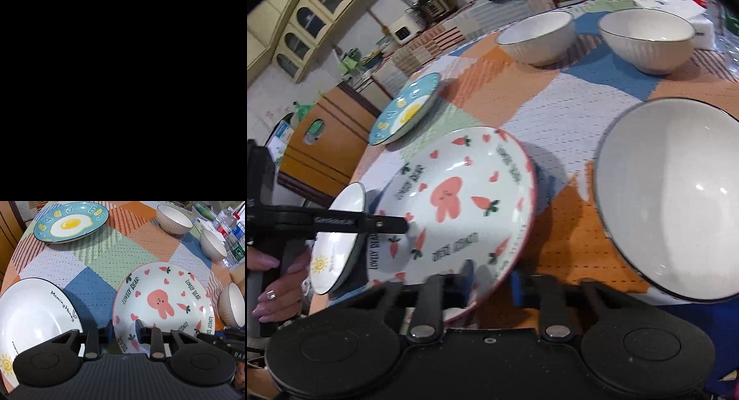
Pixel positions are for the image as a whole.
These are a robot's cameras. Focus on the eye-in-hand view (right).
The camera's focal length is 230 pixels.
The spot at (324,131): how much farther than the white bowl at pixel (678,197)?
The spot at (324,131) is 43.8 cm farther back.
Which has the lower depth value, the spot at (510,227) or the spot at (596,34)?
Closer: the spot at (510,227)
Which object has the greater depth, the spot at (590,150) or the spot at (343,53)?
The spot at (343,53) is farther.
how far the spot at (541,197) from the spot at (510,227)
My estimate is 4.1 cm.
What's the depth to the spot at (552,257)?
15.8 cm or so.
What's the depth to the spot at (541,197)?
Its depth is about 18.4 cm.
